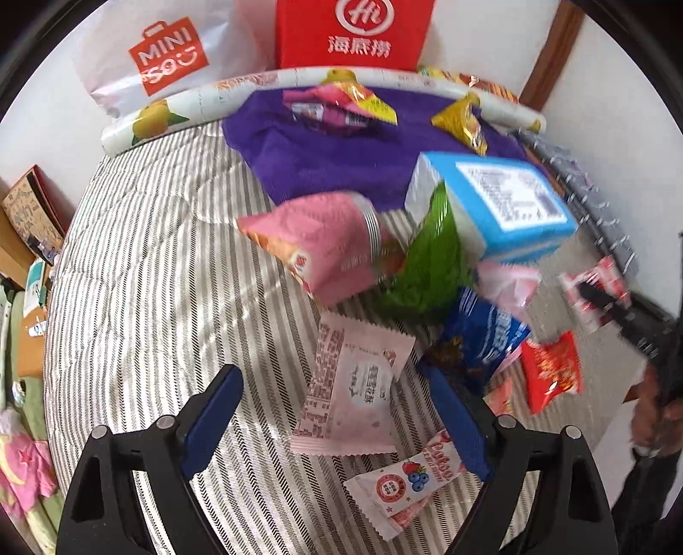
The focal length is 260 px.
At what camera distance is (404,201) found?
205mm

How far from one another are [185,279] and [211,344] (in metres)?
0.054

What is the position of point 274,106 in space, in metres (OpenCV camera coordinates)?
(-0.070, -0.215, 0.232)

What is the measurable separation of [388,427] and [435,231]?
4.34 inches

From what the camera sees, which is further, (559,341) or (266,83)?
(266,83)

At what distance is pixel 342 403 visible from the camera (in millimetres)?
132

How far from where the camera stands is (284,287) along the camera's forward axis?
0.552ft

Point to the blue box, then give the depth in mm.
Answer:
(491,205), 144 mm

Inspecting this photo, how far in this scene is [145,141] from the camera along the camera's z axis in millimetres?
232

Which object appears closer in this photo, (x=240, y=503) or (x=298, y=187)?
(x=240, y=503)

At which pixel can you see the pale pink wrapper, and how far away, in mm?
(354, 393), 136 mm

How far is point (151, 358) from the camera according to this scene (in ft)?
0.447

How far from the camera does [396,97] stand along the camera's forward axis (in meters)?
0.289

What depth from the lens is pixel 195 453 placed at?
0.061 m

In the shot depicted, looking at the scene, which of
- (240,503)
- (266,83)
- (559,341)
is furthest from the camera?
(266,83)

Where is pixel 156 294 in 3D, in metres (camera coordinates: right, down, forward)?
(-0.128, -0.002, 0.155)

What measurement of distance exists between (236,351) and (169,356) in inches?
1.84

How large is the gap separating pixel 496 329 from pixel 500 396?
0.151 ft

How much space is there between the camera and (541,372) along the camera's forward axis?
14.1 centimetres
